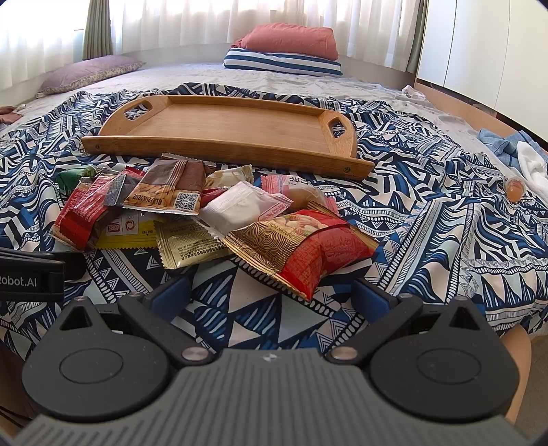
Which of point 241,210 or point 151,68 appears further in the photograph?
point 151,68

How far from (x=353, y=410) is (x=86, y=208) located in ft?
0.60

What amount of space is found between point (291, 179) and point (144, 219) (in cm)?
11.9

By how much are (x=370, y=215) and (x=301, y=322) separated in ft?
0.43

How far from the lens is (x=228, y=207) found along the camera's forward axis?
163mm

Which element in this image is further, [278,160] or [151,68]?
[151,68]

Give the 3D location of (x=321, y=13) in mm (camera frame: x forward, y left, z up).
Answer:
(1257, -336, 1347)

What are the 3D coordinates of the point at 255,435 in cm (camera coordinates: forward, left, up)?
(3.3, 0.3, -3.8)

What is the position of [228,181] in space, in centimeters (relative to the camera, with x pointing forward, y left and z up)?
(19.1, 3.2, 2.8)

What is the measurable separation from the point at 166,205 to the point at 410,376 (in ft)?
0.53

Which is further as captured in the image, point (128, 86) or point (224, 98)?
point (128, 86)

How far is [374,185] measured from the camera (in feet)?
0.89

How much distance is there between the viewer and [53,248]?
0.466 feet

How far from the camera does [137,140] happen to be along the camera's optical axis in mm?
266

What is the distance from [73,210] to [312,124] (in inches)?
15.15

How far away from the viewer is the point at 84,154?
0.28m

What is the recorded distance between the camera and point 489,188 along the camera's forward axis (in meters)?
0.31

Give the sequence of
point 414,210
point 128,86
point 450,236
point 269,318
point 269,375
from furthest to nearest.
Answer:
point 128,86, point 414,210, point 450,236, point 269,318, point 269,375

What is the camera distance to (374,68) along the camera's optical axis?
1.44 m

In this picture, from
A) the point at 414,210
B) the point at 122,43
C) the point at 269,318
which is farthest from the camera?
the point at 122,43

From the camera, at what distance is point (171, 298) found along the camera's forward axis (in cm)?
10.5

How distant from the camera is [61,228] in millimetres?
135

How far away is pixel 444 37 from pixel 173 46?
169.9 centimetres
